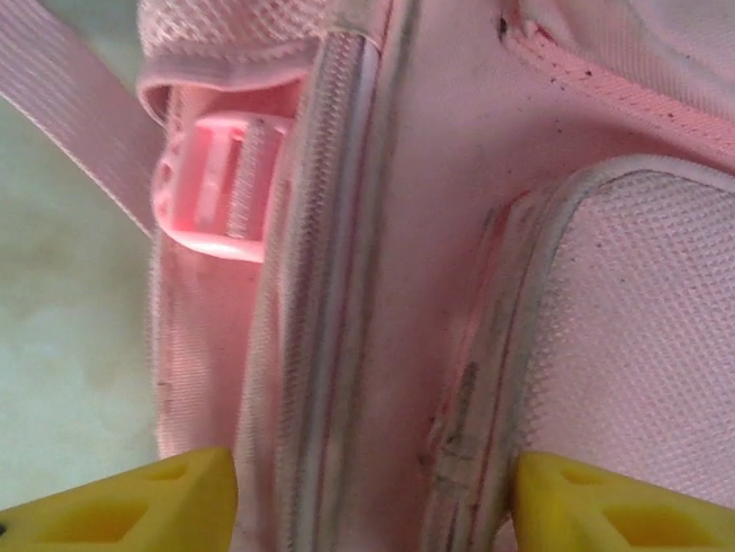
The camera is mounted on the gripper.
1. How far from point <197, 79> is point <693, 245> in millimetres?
About 108 mm.
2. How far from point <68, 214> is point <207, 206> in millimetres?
About 61 mm.
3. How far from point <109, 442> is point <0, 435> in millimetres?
About 27 mm.
